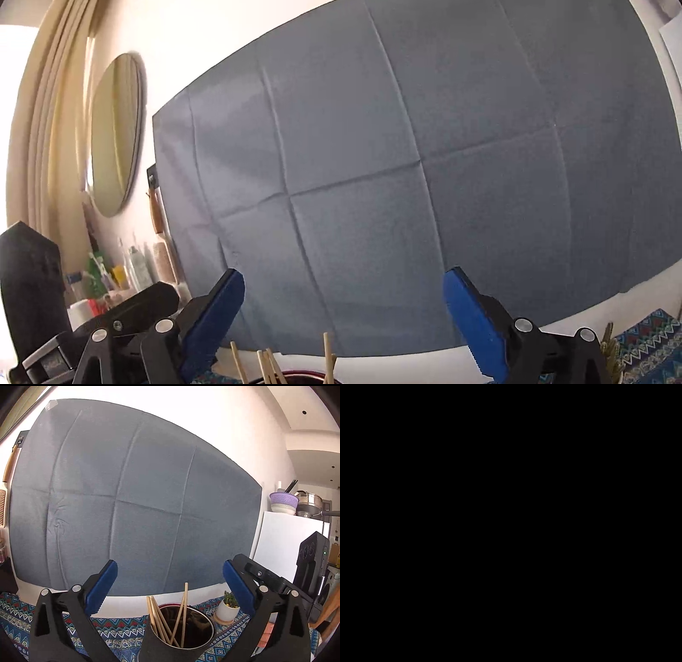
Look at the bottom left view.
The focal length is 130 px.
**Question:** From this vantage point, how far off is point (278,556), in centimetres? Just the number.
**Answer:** 58.1

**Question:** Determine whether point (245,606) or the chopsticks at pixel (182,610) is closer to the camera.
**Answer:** point (245,606)

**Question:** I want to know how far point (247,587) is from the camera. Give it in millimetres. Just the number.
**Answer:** 68

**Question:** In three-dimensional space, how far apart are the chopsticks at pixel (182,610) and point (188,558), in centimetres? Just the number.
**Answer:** 27.2

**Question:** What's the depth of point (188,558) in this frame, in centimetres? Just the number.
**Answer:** 46.2

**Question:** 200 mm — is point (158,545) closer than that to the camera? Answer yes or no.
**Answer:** no

